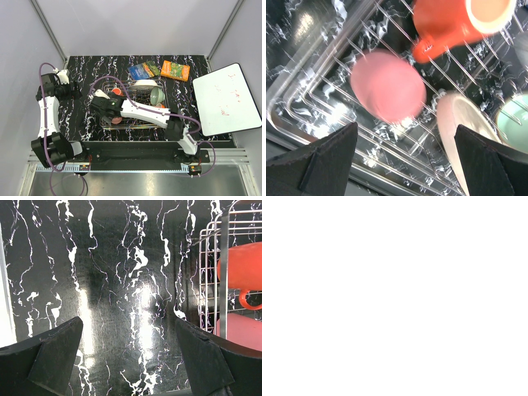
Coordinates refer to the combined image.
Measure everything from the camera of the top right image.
Prompt: Distance from the jaw tips to the small rounded pink cup near column 387, row 85 along the approach axis (centimetres)?
Response: 2.7

Prompt: you're the gripper. is the pale green bowl near column 523, row 126 less than 10 cm from your fingertips?
Response: no

Prompt: Quick one: lateral offset from the jaws to the small rounded pink cup near column 387, row 85 (centimetres)? Count left as positive.
Response: 1.4

Prompt: Check the distance from my fingertips to the cream plate near column 467, row 112. I need it in centimetres.
Response: 13.8

